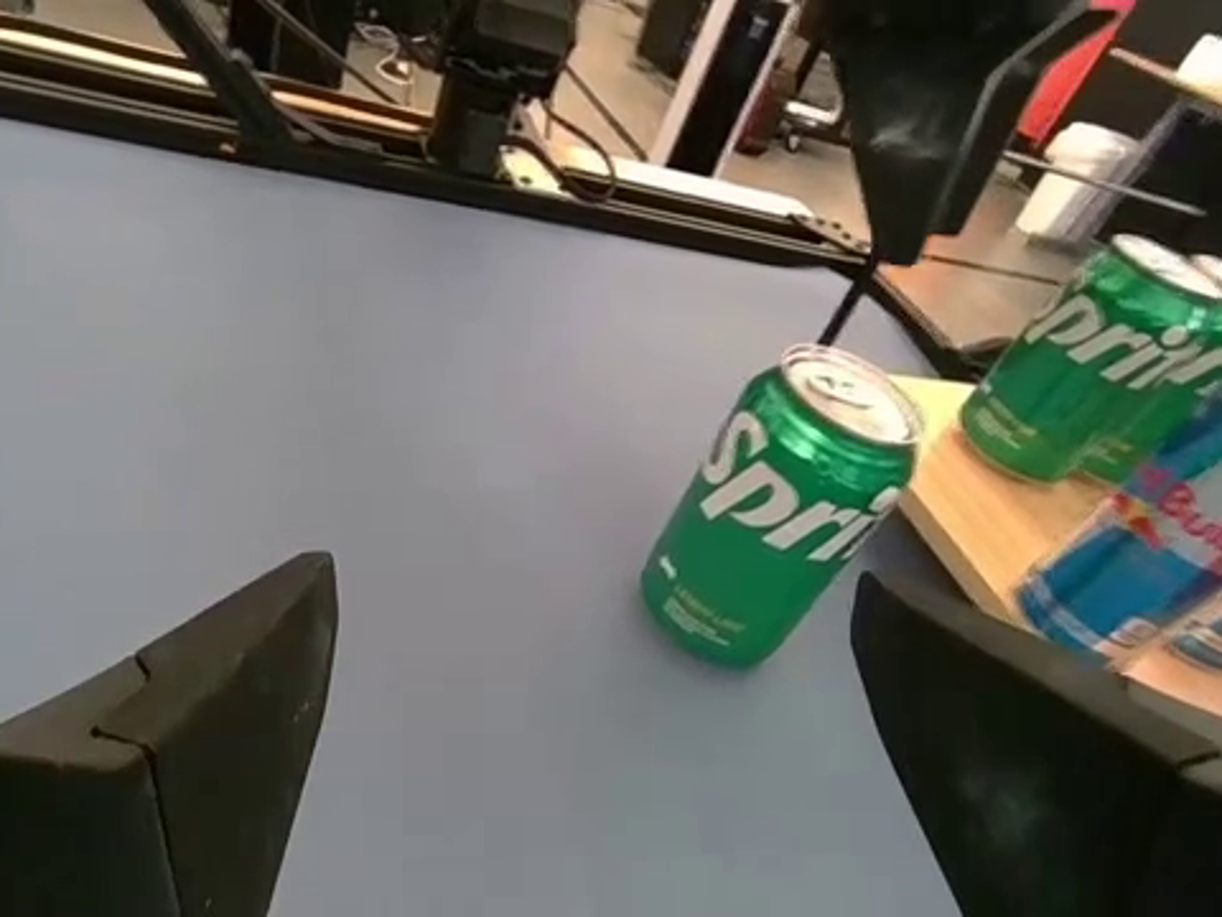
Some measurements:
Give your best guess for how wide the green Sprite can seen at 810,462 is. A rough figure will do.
About 6 centimetres

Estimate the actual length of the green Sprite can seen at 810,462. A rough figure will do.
About 12 centimetres

